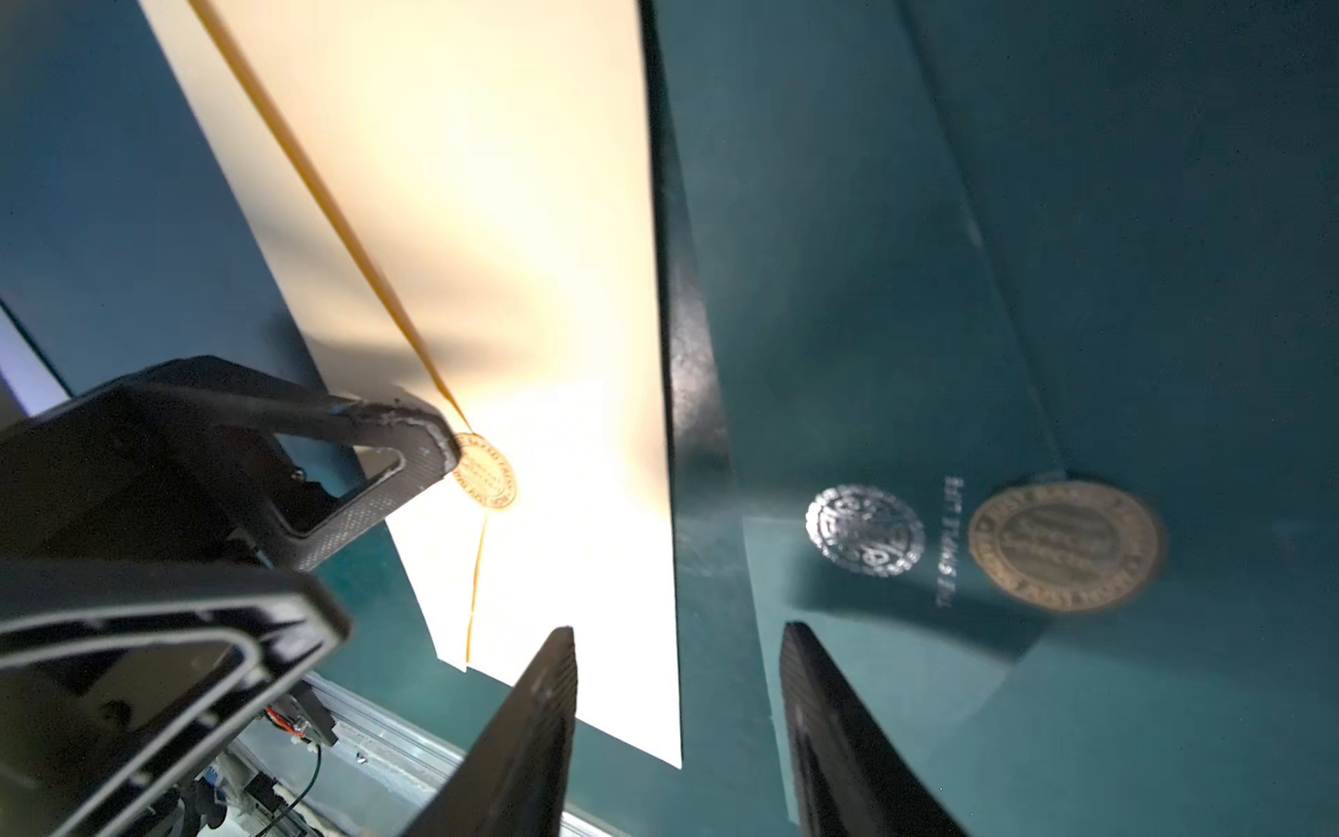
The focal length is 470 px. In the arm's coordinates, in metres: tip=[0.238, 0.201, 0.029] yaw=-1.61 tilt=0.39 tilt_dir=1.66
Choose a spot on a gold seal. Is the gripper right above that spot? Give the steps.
Gold seal: at (482, 471)
Spot straight below the gripper: (709, 571)
Offset right in the picture ≈ -0.066 m
Offset up in the picture ≈ 0.009 m
Picture right, in the arm's axes = (cos(yaw), sin(yaw)) = (cos(-1.61), sin(-1.61)) = (-0.039, -0.999)
Picture up, in the arm's axes = (-sin(yaw), cos(yaw)) = (0.999, -0.039)
Move = offset right * picture right + offset up * picture up = -0.066 * (-0.039, -0.999) + 0.009 * (0.999, -0.039) = (0.012, 0.066) m
New position = tip + move = (0.238, 0.201) + (0.012, 0.066) = (0.250, 0.267) m
Length of the move = sqrt(0.012^2 + 0.066^2) = 0.067 m
Lined up (within 0.02 m)? 0.067 >= 0.02, so no
